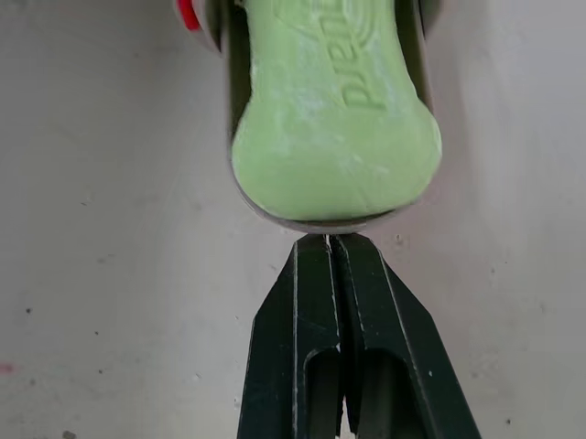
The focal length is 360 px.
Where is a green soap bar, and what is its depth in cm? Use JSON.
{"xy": [339, 141], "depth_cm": 7.8}
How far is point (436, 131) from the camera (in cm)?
8.8
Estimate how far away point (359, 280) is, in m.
0.072
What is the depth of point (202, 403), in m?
0.114
